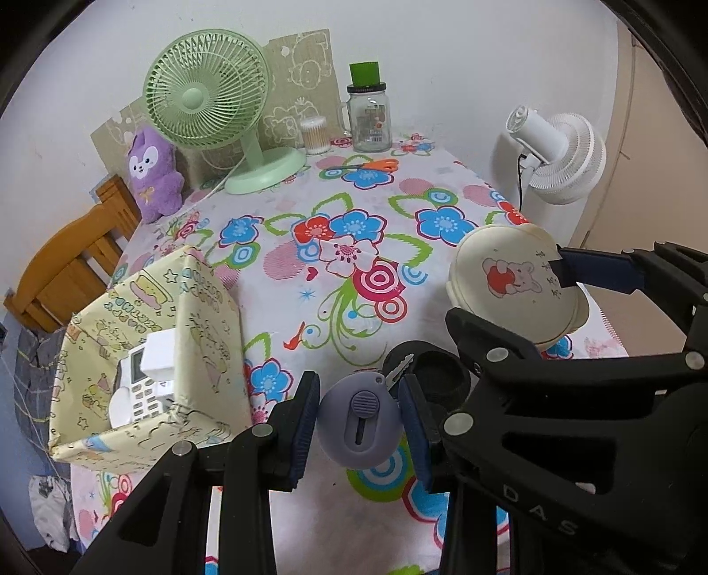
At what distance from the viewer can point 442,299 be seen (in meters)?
0.248

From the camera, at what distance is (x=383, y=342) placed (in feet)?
0.753

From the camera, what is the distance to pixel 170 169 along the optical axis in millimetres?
413

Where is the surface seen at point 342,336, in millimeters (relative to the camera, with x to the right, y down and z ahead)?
(-12, 24, 238)

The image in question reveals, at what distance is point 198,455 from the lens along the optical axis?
0.064 m

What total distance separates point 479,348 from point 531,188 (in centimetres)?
73.5

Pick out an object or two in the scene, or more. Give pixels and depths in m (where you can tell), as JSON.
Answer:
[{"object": "jar", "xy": [370, 120], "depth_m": 0.405}, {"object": "box", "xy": [195, 354], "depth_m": 0.143}, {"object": "chair", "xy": [75, 261]}, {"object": "phone", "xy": [140, 389], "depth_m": 0.194}]

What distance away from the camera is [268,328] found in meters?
0.252

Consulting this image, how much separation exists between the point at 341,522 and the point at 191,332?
164 mm

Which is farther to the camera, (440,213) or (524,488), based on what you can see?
(440,213)

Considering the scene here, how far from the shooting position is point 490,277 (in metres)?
0.119

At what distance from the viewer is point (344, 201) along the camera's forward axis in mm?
364

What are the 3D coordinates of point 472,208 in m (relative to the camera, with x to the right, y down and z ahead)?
(0.156, -0.135, 0.326)

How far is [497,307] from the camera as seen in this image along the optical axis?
0.368 feet

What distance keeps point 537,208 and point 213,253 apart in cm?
112.4

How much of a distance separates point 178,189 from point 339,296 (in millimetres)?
466

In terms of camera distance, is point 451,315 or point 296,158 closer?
point 451,315

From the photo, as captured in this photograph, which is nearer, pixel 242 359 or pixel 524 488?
pixel 524 488
